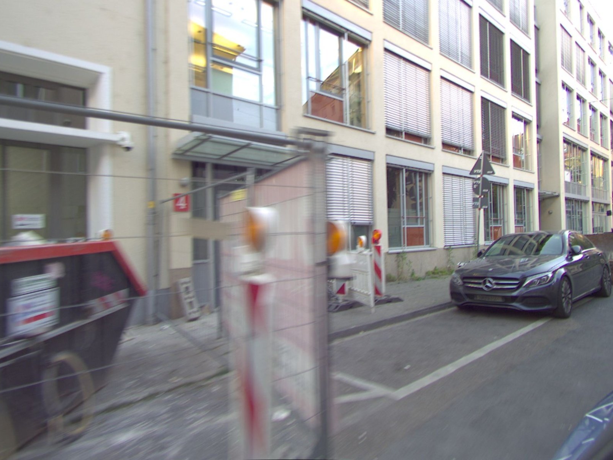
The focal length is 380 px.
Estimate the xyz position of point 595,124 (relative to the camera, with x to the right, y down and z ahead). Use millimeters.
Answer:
(19970, -7058, 27002)

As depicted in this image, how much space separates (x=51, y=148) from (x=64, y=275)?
3.61 m

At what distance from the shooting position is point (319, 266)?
846cm

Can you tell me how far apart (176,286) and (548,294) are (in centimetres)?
604

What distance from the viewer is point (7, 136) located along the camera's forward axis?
17.7 ft

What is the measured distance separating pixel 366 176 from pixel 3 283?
8.68 m

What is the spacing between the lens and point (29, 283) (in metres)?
2.85

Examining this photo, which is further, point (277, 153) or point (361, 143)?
point (361, 143)

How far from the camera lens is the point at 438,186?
41.4 feet

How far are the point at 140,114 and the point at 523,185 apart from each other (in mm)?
19646

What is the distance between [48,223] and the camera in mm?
5769

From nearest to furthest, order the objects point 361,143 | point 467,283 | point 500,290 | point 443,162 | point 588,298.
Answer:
1. point 500,290
2. point 467,283
3. point 588,298
4. point 361,143
5. point 443,162

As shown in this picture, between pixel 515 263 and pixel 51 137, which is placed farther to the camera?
pixel 515 263

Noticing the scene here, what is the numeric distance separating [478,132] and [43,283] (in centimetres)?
1500

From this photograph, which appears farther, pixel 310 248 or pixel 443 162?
pixel 443 162

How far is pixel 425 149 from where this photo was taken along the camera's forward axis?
12088 millimetres

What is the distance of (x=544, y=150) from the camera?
901 inches

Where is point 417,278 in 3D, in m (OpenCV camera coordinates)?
(3.09, 1.31, 10.75)

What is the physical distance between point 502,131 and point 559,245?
10287mm

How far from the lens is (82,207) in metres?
6.10

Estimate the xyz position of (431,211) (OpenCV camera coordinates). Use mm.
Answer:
(4063, -596, 12563)

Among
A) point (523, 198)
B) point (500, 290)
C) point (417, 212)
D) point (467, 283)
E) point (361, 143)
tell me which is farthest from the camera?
point (523, 198)

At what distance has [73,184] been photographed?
5959 mm
